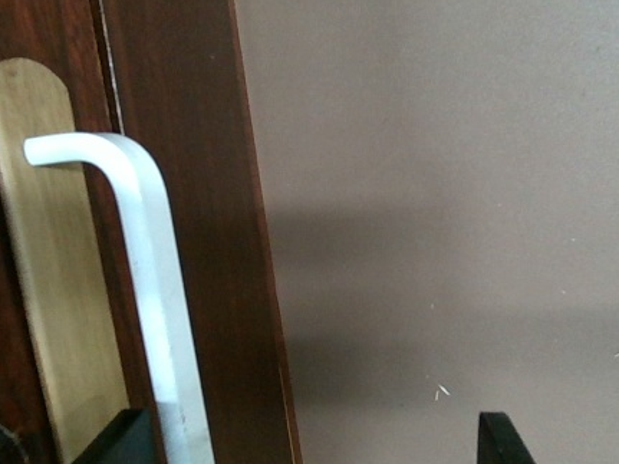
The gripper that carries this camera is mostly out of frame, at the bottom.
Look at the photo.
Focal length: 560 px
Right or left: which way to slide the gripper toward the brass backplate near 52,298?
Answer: left
